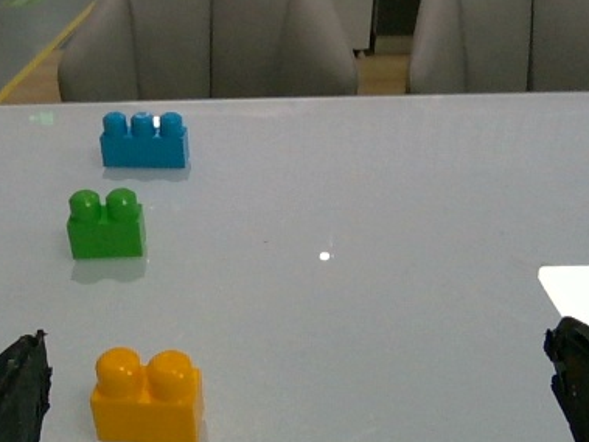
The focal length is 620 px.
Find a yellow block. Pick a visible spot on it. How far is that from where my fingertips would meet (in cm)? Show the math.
Where the fingertips would meet: pixel (281, 325), depth ~ 10.2 cm
Yellow block: pixel (146, 397), depth ~ 36.9 cm
Forward = object depth - fingertip depth = 36.9 - 10.2 = 26.7 cm
Right of the fingertips ~ -5.6 cm
Down from the fingertips ~ 9.9 cm
Straight-line distance = sqrt(forward**2 + right**2 + down**2) = sqrt(26.7**2 + (-5.6)**2 + 9.9**2) = 29.0 cm
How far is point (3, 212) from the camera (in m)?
0.641
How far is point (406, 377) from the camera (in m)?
0.428
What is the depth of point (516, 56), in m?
1.040
